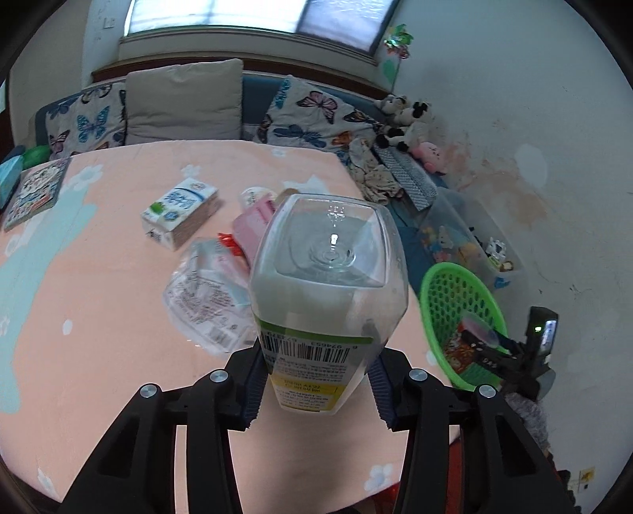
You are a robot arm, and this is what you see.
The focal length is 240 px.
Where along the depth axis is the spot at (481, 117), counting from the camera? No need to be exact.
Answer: Approximately 32 inches.
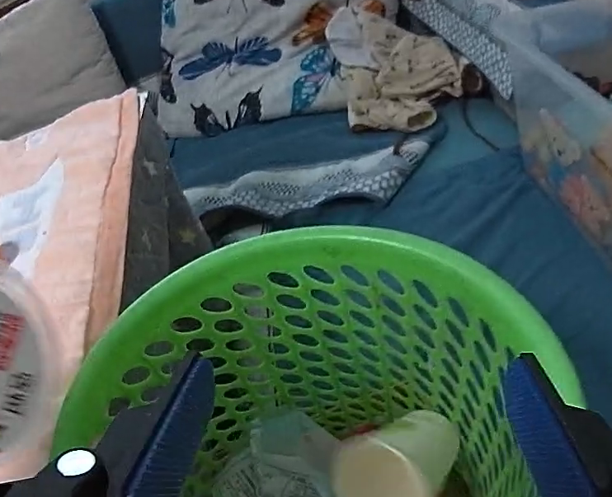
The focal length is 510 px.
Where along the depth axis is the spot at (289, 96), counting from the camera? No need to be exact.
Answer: Approximately 42 inches.
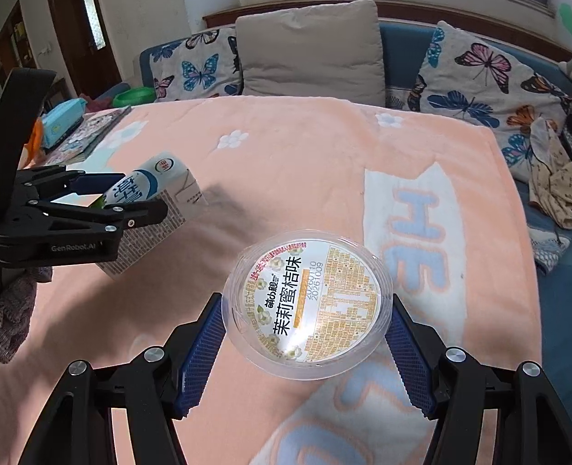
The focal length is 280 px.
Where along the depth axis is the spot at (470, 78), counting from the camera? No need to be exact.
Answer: Approximately 27 inches.
